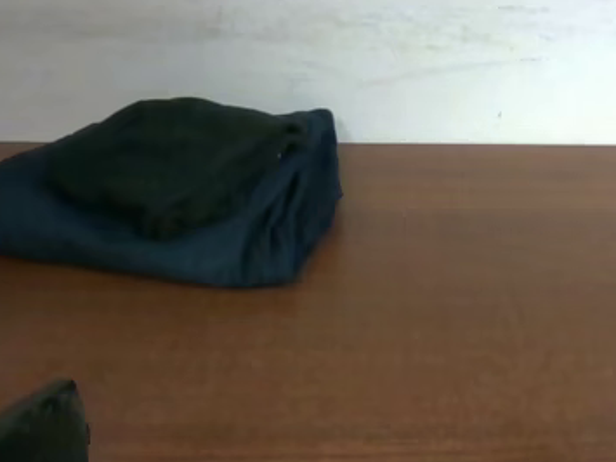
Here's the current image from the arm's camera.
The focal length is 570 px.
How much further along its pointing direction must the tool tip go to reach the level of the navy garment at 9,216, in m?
Close to 0.293 metres.
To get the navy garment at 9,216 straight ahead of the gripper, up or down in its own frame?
Shift down.
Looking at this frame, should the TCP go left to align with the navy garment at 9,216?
yes
